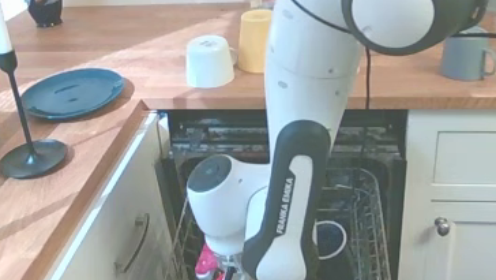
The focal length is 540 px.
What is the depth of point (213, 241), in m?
0.786
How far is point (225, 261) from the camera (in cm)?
80.0
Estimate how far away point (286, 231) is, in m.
0.664
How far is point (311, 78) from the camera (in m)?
0.615
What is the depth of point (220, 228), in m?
0.761
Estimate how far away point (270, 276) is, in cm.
68.8
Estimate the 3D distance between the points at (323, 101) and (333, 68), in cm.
4.0
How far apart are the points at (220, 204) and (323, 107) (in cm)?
22.3
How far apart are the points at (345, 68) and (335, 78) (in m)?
0.015
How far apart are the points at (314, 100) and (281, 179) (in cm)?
10.2
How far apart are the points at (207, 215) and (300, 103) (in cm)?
23.7
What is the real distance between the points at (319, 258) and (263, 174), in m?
0.135
